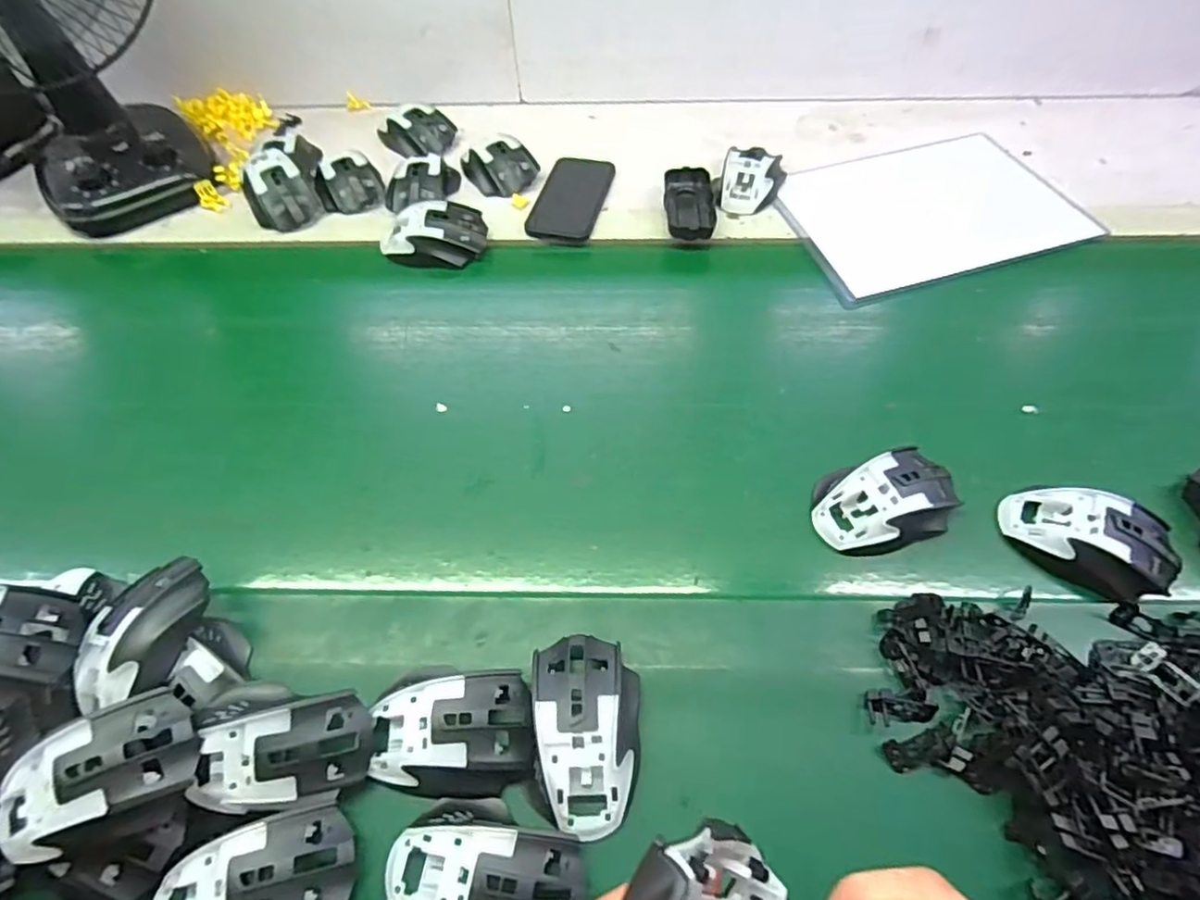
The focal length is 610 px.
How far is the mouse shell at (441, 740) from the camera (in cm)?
39.6
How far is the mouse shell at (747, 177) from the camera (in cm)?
70.2
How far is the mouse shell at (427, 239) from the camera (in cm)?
66.9
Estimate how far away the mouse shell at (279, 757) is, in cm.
37.9
